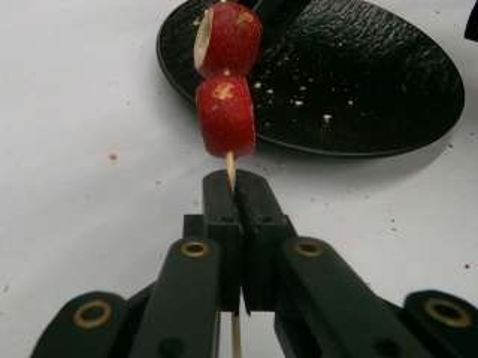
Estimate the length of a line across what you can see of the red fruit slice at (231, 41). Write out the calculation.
Physical span: about 2.3 cm
Edges: (198, 35), (258, 47)
Apparent span = sqrt((258 - 198)^2 + (47 - 35)^2) = 61 px
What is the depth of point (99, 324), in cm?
5.4
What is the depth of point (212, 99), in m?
0.10
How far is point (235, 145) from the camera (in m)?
0.11
